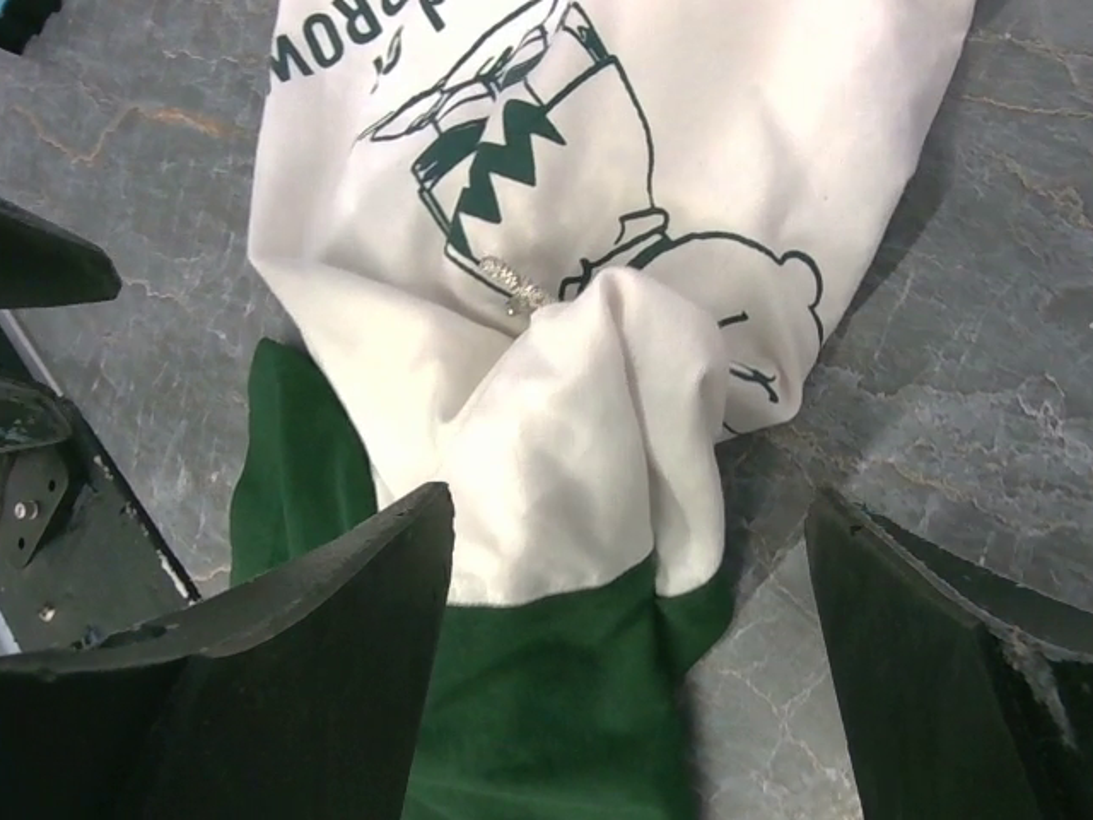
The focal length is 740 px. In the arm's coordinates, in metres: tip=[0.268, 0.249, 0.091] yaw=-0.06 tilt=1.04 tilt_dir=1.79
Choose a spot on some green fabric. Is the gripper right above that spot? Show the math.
Green fabric: pixel (552, 730)
Where the gripper would land: (695, 492)
Error right in the picture: about -0.049 m
Error up in the picture: about -0.068 m
Picture right, in the arm's axes = (cos(yaw), sin(yaw)) = (cos(-0.06), sin(-0.06)) = (0.998, -0.060)
Picture up, in the arm's axes = (-sin(yaw), cos(yaw)) = (0.060, 0.998)
Move = error right * picture right + error up * picture up = -0.049 * (0.998, -0.060) + (-0.068) * (0.060, 0.998) = (-0.053, -0.065) m
Target = tip + move = (0.268, 0.249) + (-0.053, -0.065) = (0.215, 0.184) m
Distance to move = sqrt((-0.053)^2 + (-0.065)^2) = 0.084 m
Lined up (within 0.02 m)? 0.084 >= 0.02, so no
